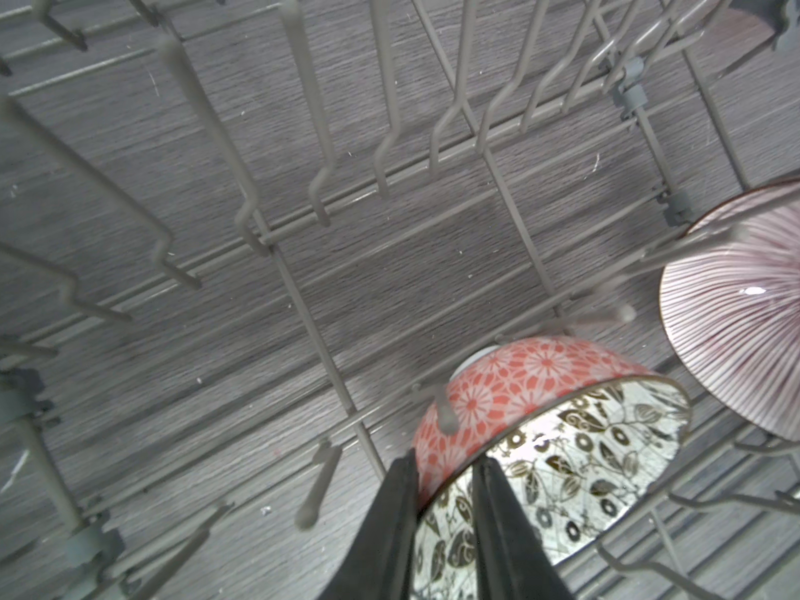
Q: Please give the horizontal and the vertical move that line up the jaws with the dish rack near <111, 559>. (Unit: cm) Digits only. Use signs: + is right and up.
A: (-14.0, -7.3)
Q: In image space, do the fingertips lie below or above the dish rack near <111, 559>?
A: above
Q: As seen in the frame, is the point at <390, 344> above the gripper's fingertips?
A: yes
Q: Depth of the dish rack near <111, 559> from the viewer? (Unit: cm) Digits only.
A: 14.3
